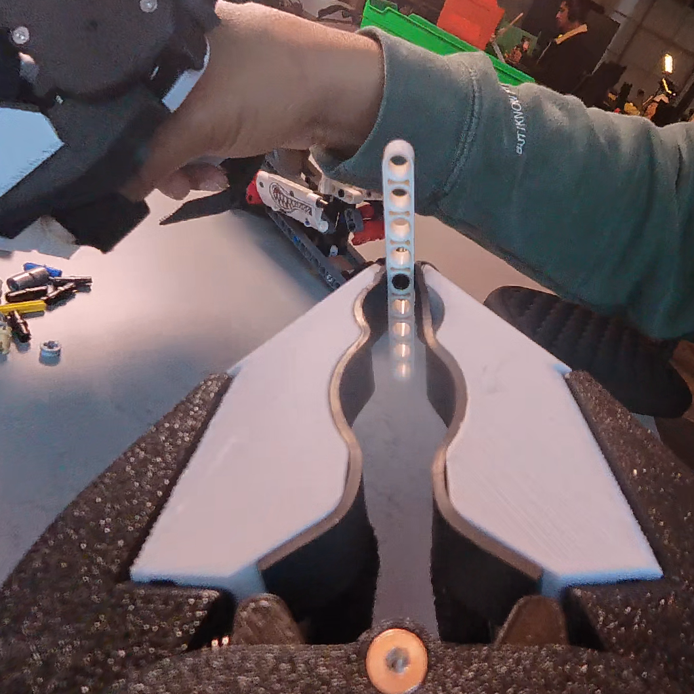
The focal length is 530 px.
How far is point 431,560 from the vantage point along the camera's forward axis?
22.2 cm

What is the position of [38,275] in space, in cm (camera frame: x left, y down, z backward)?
(13.9, -3.4, -26.5)

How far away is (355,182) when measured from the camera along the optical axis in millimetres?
257

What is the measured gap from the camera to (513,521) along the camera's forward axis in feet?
0.227

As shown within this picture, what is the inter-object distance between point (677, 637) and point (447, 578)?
0.033 metres

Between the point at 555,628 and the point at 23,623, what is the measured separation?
0.059 metres

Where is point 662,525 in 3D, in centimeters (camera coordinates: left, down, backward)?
(-4.3, 2.4, -6.6)

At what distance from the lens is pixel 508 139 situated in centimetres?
25.1

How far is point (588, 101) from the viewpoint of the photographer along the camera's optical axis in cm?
299.8

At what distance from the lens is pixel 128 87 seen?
16.9 cm

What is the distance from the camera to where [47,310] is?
261mm

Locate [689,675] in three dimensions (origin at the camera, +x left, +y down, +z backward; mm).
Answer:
(-36, 34, -52)

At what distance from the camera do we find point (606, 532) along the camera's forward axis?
0.217 feet

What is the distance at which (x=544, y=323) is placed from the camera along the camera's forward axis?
40.0 cm
